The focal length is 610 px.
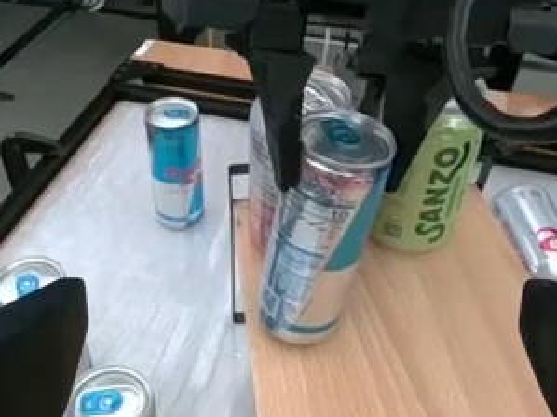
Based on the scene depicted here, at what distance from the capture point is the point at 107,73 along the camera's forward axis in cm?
246.8

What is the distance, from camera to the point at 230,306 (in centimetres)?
57.6

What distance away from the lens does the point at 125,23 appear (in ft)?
9.168

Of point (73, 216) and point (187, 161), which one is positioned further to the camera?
point (73, 216)

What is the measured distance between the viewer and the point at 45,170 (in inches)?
27.27

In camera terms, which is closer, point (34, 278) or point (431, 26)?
point (431, 26)

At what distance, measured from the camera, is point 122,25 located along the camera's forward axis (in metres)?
2.778

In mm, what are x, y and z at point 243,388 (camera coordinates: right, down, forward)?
(-31, 153, 514)

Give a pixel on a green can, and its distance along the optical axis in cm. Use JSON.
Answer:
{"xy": [434, 183], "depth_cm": 38.3}

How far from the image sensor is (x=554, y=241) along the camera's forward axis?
567mm

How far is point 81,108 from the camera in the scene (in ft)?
7.474

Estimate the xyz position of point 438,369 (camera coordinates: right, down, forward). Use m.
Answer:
(0.095, 0.096, 0.366)

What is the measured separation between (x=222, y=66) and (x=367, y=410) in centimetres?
65.3

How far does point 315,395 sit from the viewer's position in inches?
13.74

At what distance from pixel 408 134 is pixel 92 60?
246.9 cm

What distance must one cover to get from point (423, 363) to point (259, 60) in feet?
0.703

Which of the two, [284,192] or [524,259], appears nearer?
[284,192]

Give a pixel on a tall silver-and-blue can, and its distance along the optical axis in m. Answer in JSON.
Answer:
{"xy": [317, 229], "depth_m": 0.308}

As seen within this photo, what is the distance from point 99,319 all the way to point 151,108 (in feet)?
0.679
